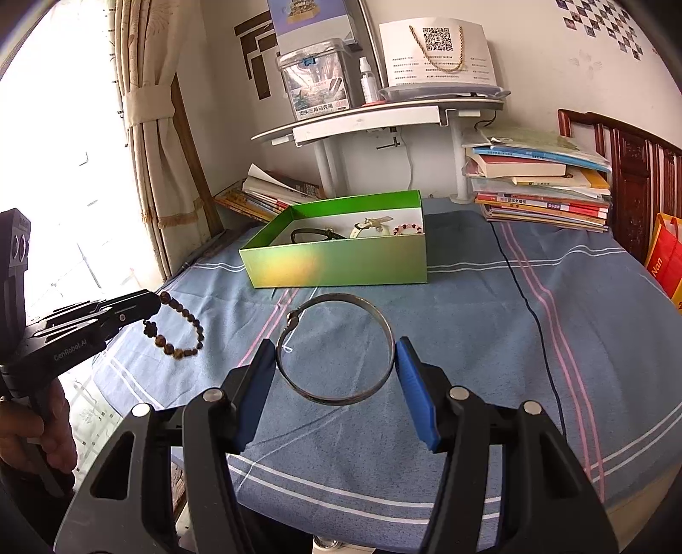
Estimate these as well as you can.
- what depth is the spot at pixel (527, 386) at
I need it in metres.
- Looks like 0.176m.
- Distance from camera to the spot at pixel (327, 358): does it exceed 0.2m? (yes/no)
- yes
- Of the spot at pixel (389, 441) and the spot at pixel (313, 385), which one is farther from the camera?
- The spot at pixel (313, 385).
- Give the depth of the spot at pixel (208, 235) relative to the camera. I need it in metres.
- 0.641m.
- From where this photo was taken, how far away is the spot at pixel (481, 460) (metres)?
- 0.045m from the camera.
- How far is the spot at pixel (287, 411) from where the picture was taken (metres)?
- I'd estimate 0.221m.
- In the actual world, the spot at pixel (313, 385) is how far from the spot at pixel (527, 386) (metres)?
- Approximately 0.207m.
